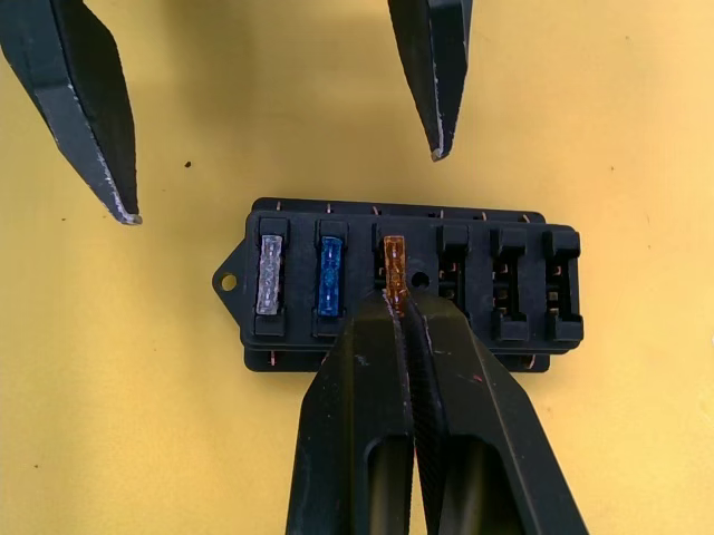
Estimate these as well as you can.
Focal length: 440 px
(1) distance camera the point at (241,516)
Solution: 12.4 centimeters
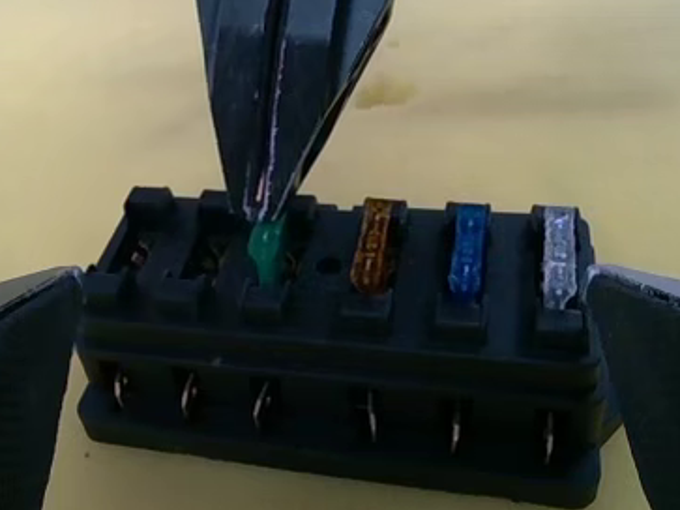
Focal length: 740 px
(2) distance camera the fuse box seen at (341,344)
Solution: 12.3 centimeters
